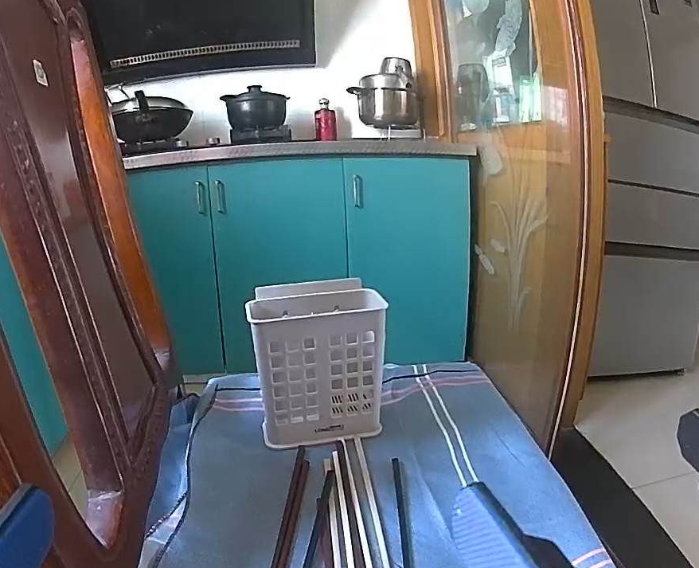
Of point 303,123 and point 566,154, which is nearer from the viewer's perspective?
point 566,154

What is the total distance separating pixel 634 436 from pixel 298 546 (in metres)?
1.407

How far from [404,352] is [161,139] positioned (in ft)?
3.610

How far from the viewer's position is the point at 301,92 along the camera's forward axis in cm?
186.0

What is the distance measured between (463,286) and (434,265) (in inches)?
5.36

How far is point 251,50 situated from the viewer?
172.9 cm

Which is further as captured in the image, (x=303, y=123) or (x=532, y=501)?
(x=303, y=123)

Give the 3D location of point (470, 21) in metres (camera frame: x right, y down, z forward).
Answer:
(0.450, -0.905, 1.495)

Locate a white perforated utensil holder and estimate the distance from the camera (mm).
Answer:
(318, 366), 505 mm

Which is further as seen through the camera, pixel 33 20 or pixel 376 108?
pixel 376 108

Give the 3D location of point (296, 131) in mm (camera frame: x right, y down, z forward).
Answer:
(-189, -604, 1880)

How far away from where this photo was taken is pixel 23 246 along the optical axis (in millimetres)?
279

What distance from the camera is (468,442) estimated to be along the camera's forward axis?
52.3 cm

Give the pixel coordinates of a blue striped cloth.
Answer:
(478, 442)

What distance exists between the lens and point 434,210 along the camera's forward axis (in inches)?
62.65

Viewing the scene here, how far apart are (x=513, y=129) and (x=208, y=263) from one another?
1007 mm

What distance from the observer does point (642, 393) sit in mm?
1623

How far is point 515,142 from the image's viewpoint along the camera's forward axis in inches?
52.26

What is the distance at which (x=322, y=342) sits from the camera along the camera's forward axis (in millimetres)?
498
